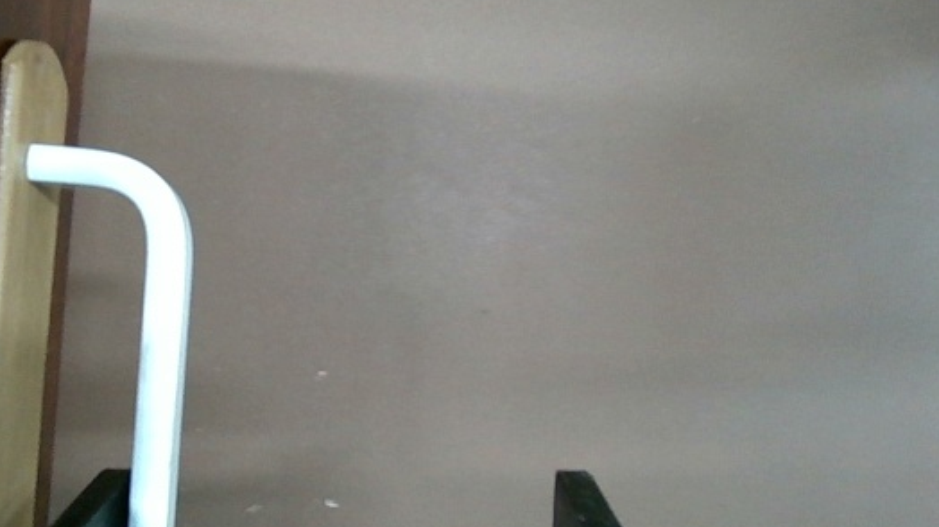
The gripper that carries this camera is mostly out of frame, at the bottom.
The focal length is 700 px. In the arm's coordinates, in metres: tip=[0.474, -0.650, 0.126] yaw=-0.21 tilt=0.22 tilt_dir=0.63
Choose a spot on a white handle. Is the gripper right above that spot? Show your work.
White handle: pixel (51, 165)
Where the gripper would land: (324, 415)
Error right in the image ≈ -0.060 m
Error up in the image ≈ 0.076 m
Image right, in the arm's axes = (cos(yaw), sin(yaw)) = (cos(-0.21), sin(-0.21)) = (0.978, -0.208)
Image up, in the arm's axes = (-sin(yaw), cos(yaw)) = (0.208, 0.978)
Move = error right × image right + error up × image up = -0.060 × (0.978, -0.208) + 0.076 × (0.208, 0.978) = (-0.043, 0.087) m
Target = tip + move = (0.474, -0.650) + (-0.043, 0.087) = (0.431, -0.563) m
Distance to move = √((-0.043)² + 0.087²) = 0.097 m
Lined up (within 0.02 m)? 0.097 ≥ 0.02, so no
